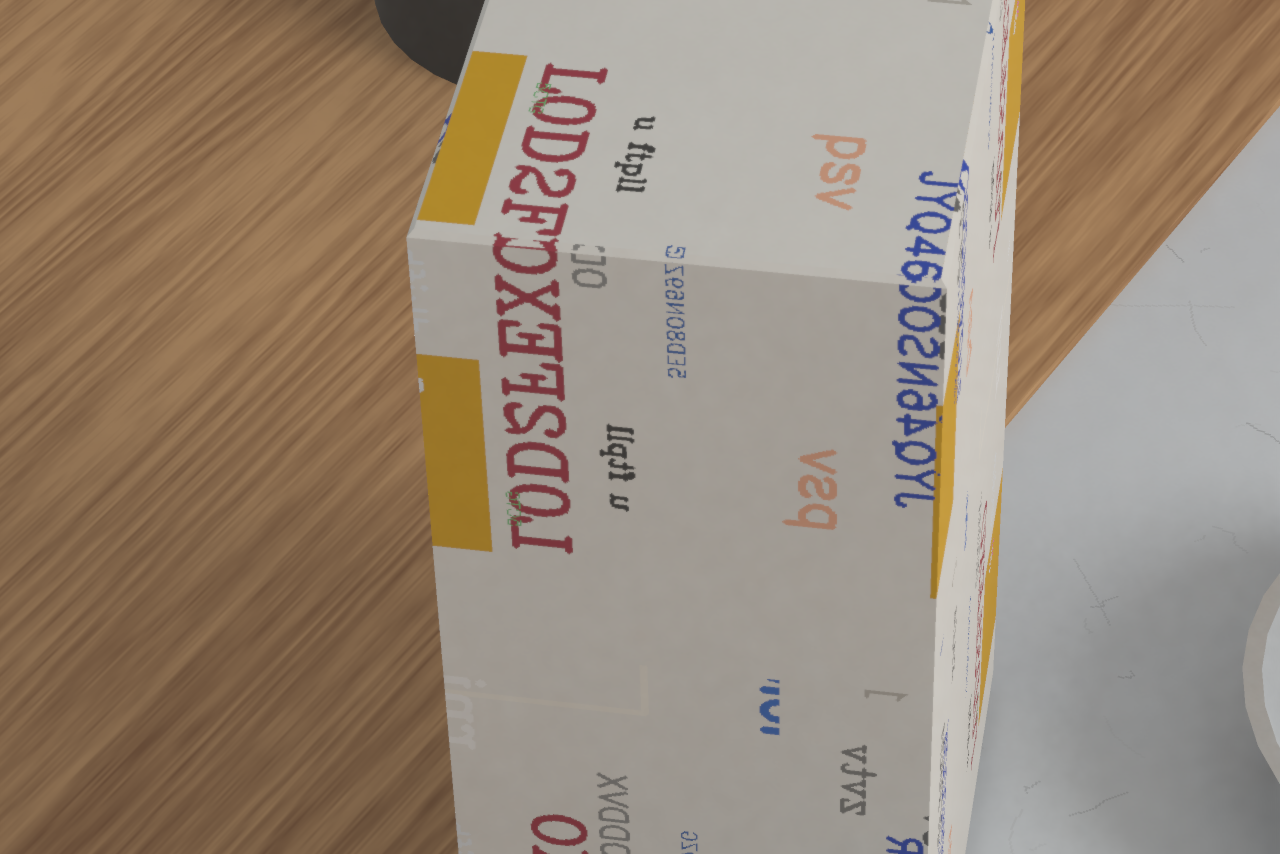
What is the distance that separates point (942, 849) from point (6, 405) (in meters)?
0.217

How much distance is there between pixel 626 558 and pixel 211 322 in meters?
0.229

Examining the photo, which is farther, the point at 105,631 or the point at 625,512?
the point at 105,631

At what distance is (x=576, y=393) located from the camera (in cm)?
50.1

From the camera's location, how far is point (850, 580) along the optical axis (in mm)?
515

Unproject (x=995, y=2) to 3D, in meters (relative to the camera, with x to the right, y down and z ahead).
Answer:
(0.045, -0.054, 0.518)

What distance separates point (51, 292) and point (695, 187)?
0.891 feet

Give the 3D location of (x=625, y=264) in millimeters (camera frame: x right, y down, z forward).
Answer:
(-2, -19, 486)

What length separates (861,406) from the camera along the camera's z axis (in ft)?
1.622

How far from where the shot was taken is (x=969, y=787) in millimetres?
630

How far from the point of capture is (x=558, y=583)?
0.525m

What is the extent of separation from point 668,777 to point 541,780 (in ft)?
0.058

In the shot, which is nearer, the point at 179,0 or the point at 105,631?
the point at 105,631

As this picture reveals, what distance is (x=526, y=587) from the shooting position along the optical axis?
526mm

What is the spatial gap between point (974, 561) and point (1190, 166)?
193 mm

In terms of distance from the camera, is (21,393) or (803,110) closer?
(803,110)

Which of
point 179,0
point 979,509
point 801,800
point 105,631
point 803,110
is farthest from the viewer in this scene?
point 179,0

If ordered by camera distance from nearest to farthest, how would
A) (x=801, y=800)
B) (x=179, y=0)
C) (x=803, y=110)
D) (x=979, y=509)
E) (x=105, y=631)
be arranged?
1. (x=803, y=110)
2. (x=801, y=800)
3. (x=979, y=509)
4. (x=105, y=631)
5. (x=179, y=0)

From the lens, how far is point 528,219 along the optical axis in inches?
19.26

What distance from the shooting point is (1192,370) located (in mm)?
720

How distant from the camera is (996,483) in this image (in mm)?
620

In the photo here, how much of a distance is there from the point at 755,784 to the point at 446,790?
116 millimetres

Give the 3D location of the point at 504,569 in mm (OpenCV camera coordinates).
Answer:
(-17, 18, 525)
